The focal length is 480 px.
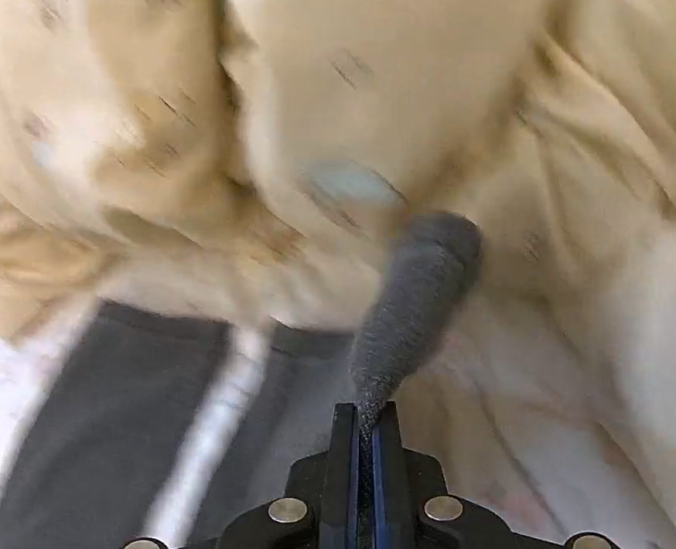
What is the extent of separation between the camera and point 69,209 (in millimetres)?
329

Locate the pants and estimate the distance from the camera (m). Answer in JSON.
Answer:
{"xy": [90, 423], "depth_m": 0.361}

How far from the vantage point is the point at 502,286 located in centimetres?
24.0

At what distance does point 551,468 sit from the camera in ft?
0.663

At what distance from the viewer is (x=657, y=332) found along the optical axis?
0.133 metres

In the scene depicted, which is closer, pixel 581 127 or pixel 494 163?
pixel 581 127

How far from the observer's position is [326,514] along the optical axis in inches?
2.95

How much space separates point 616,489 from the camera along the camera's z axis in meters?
0.178

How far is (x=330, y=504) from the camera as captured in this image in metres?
0.078

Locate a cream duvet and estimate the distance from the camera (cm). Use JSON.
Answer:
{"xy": [384, 13], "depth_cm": 12.8}

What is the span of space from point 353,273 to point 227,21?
18.9cm

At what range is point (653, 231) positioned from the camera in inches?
5.43

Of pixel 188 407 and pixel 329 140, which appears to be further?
pixel 188 407

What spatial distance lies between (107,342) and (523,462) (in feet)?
1.191

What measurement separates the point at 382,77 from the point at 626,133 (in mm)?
83

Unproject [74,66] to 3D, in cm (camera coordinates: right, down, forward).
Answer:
(-16.0, -12.7, 23.7)

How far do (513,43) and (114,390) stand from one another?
15.15 inches

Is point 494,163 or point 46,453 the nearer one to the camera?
point 494,163

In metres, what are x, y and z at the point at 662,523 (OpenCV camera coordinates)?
(0.148, 0.114, 0.159)
